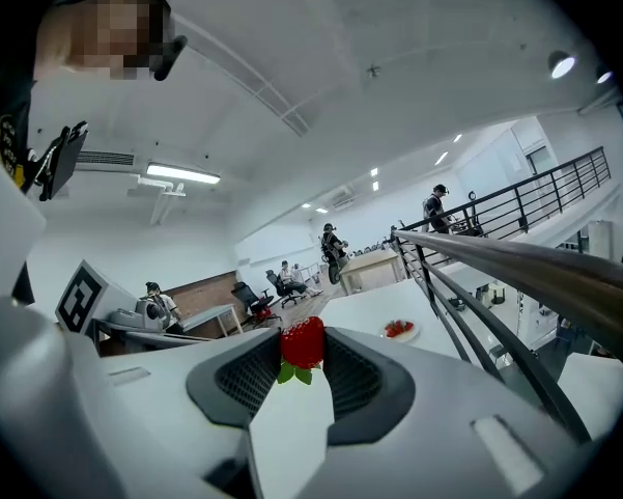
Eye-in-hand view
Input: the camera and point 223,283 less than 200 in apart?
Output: yes
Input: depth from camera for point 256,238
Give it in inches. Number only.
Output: 191.4
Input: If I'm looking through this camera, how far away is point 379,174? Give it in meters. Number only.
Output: 5.909
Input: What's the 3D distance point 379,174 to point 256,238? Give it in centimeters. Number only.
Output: 546.5
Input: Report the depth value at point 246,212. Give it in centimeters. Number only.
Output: 362.5
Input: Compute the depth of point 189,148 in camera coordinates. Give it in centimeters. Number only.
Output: 187.5
